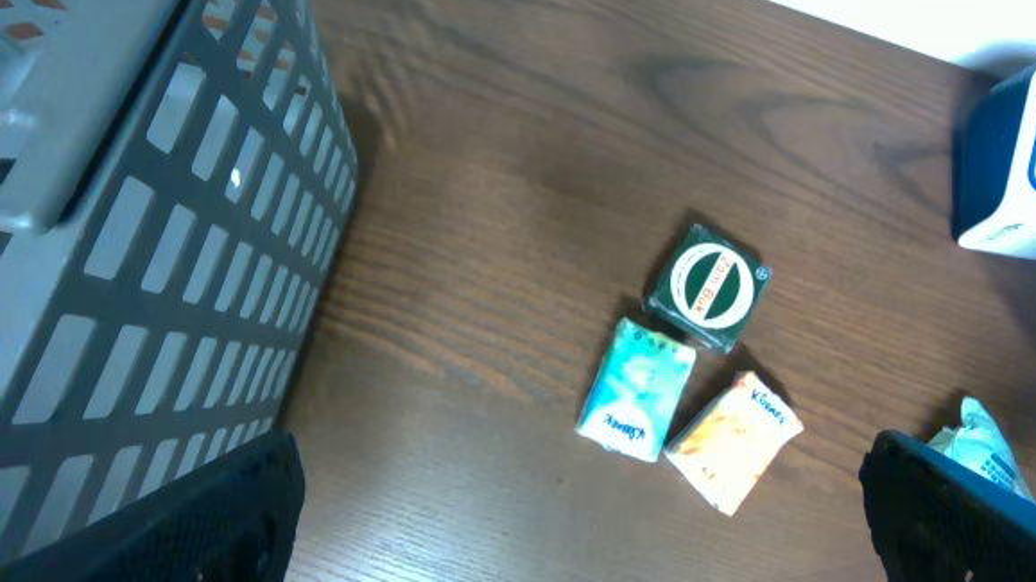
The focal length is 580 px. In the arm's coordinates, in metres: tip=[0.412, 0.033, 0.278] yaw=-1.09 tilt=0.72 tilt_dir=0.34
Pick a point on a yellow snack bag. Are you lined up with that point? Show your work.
Yellow snack bag: pixel (726, 446)
Spot straight below the gripper: (518, 427)
Gap right in the image: about 0.124 m
Gap up in the image: about -0.011 m
Image right, in the arm's axes = (cos(yaw), sin(yaw)) = (cos(-1.09), sin(-1.09)) = (0.462, -0.887)
Image up, in the arm's axes = (-sin(yaw), cos(yaw)) = (0.887, 0.462)
Move = gap right * image right + gap up * image up = 0.124 * (0.462, -0.887) + (-0.011) * (0.887, 0.462) = (0.048, -0.115) m
New position = tip + move = (0.412, 0.033) + (0.048, -0.115) = (0.460, -0.082) m
Distance to move = sqrt(0.048^2 + (-0.115)^2) = 0.125 m
Lined up (within 0.02 m)? 0.125 >= 0.02, so no
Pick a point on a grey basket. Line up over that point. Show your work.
Grey basket: pixel (181, 160)
Spot straight below the gripper: (518, 427)
Gap right in the image: about -0.105 m
Gap up in the image: about 0.076 m
Image right, in the arm's axes = (cos(yaw), sin(yaw)) = (cos(-1.09), sin(-1.09)) = (0.462, -0.887)
Image up, in the arm's axes = (-sin(yaw), cos(yaw)) = (0.887, 0.462)
Move = gap right * image right + gap up * image up = -0.105 * (0.462, -0.887) + 0.076 * (0.887, 0.462) = (0.019, 0.128) m
New position = tip + move = (0.412, 0.033) + (0.019, 0.128) = (0.431, 0.161) m
Distance to move = sqrt(0.019^2 + 0.128^2) = 0.129 m
Lined up before moving (within 0.02 m)? 0.129 >= 0.02, so no
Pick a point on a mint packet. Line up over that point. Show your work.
Mint packet: pixel (647, 364)
Spot straight below the gripper: (518, 427)
Gap right in the image: about 0.076 m
Gap up in the image: about 0.038 m
Image right, in the arm's axes = (cos(yaw), sin(yaw)) = (cos(-1.09), sin(-1.09)) = (0.462, -0.887)
Image up, in the arm's axes = (-sin(yaw), cos(yaw)) = (0.887, 0.462)
Move = gap right * image right + gap up * image up = 0.076 * (0.462, -0.887) + 0.038 * (0.887, 0.462) = (0.069, -0.050) m
New position = tip + move = (0.412, 0.033) + (0.069, -0.050) = (0.481, -0.017) m
Distance to move = sqrt(0.069^2 + (-0.050)^2) = 0.085 m
Lined up before moving (within 0.02 m)? 0.085 >= 0.02, so no
